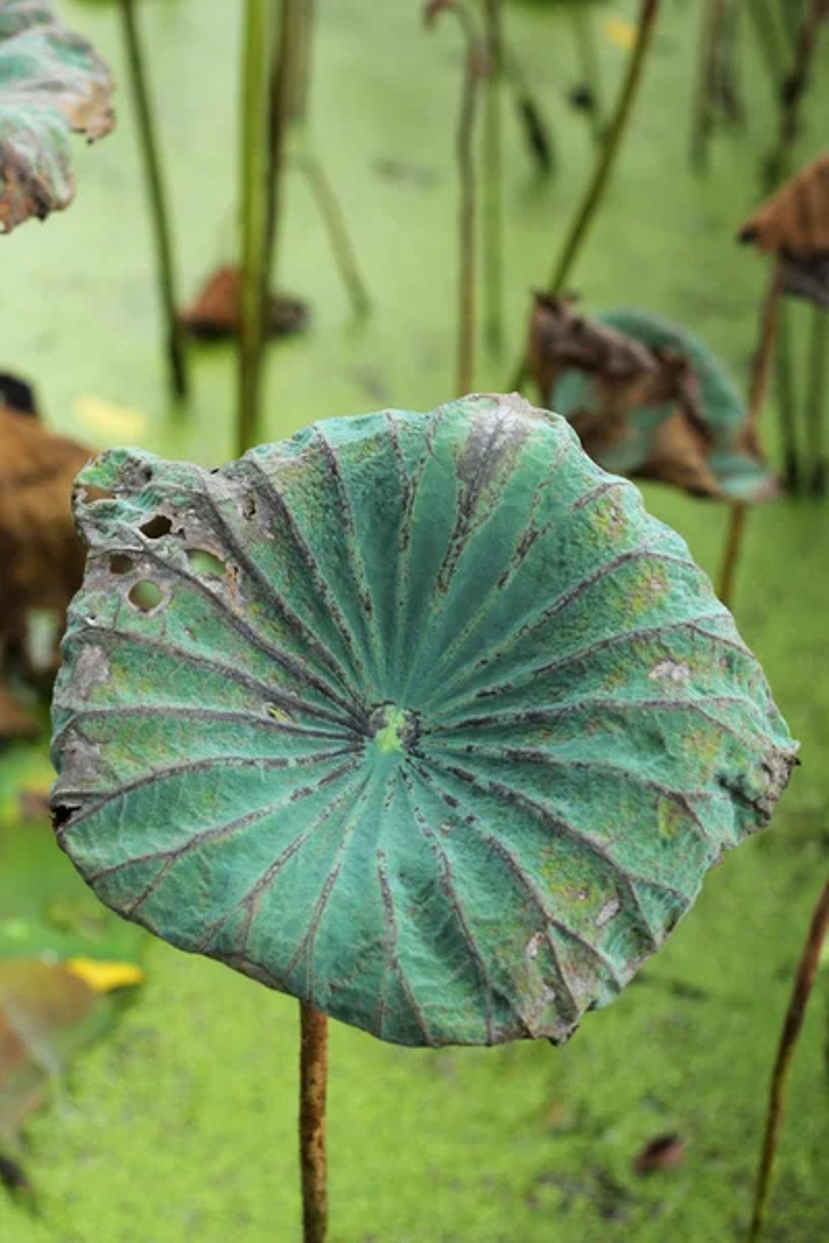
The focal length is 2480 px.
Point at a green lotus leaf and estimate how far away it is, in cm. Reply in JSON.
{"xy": [407, 719], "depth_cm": 124.9}
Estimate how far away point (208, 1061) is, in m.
1.701
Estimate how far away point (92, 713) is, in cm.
118.7
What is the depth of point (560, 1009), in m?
1.172
